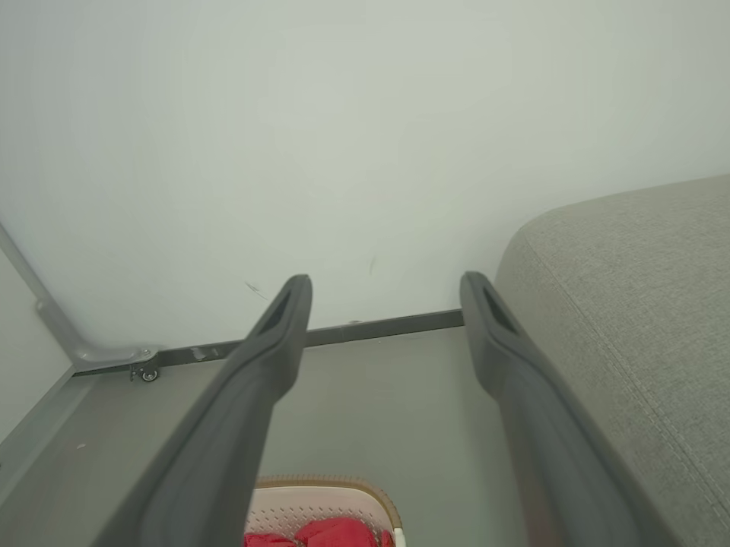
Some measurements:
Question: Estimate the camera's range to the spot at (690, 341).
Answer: Estimated at 25.4 centimeters.

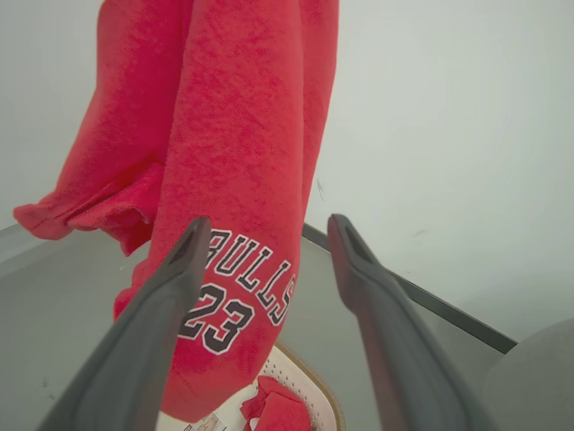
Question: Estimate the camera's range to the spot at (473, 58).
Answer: Estimated at 54.6 centimeters.

